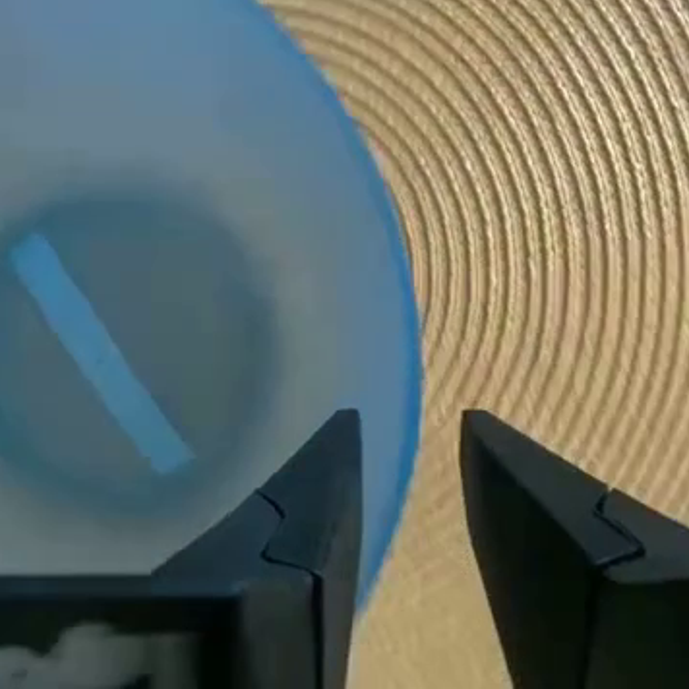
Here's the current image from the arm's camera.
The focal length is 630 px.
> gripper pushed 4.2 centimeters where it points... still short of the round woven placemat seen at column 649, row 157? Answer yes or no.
Yes.
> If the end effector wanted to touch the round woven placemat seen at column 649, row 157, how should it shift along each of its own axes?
Right 2.6 inches, up 1.6 inches, forward 3.1 inches.
